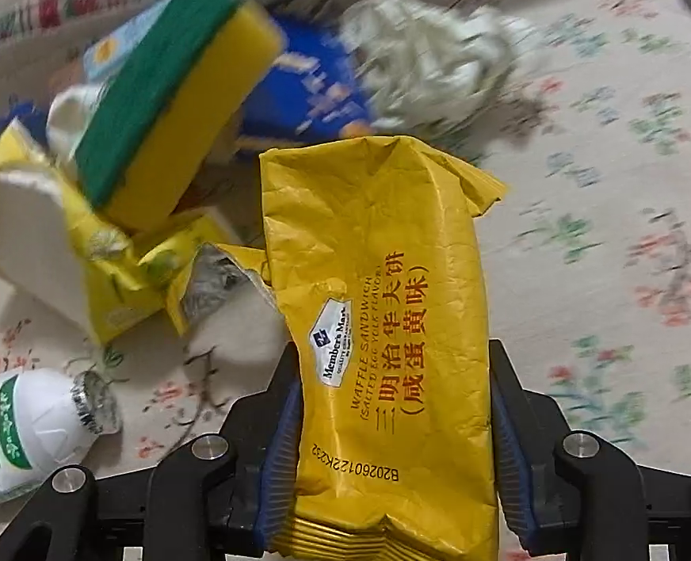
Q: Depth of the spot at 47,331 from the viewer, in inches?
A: 8.0
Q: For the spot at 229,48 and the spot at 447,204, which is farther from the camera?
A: spot at 229,48
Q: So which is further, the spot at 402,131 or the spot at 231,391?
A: spot at 402,131
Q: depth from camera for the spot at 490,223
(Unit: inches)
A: 7.6
